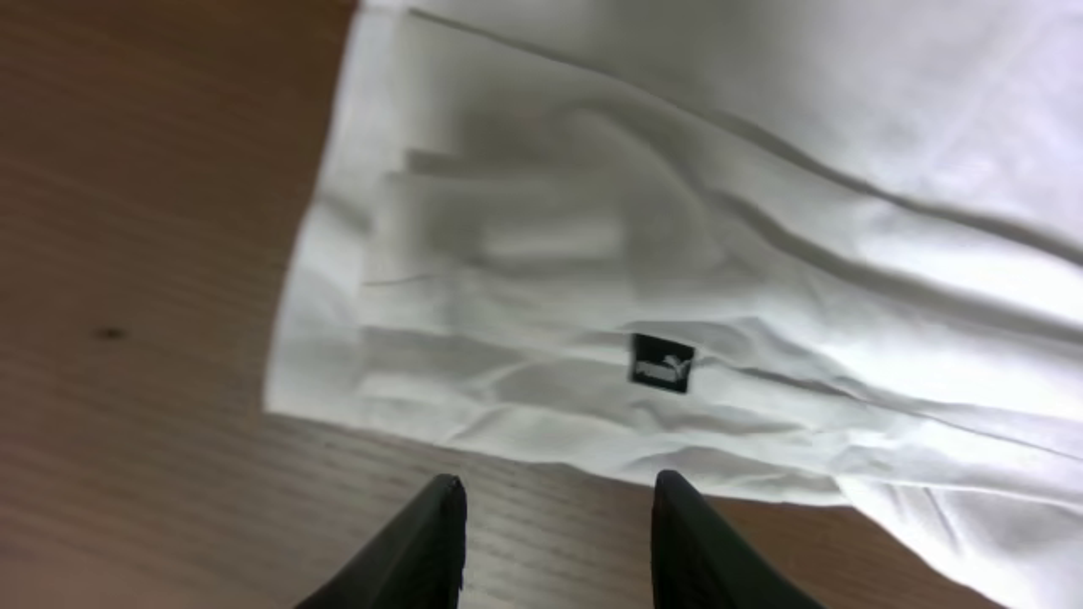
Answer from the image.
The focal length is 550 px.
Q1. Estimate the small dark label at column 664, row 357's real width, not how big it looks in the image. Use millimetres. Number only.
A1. 17

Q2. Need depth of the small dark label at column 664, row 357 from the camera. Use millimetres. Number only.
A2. 159

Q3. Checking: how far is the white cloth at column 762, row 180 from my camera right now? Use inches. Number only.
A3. 6.1

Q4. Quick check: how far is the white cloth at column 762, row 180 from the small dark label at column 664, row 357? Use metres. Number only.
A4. 0.058

